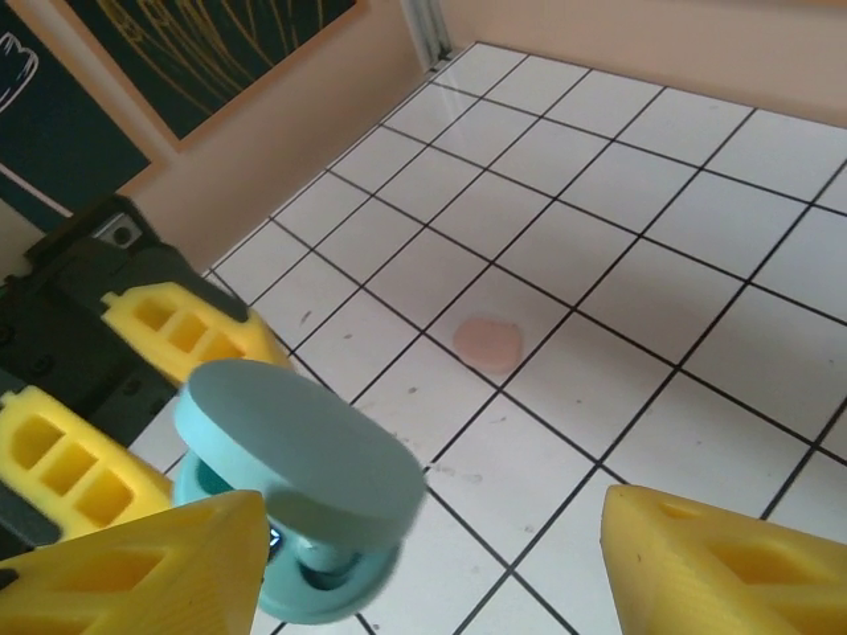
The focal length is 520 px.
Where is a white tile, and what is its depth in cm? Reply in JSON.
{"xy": [659, 298], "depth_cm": 44.6}
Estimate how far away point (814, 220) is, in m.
0.440
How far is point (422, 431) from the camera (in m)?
0.446
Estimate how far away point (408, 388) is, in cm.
47.4
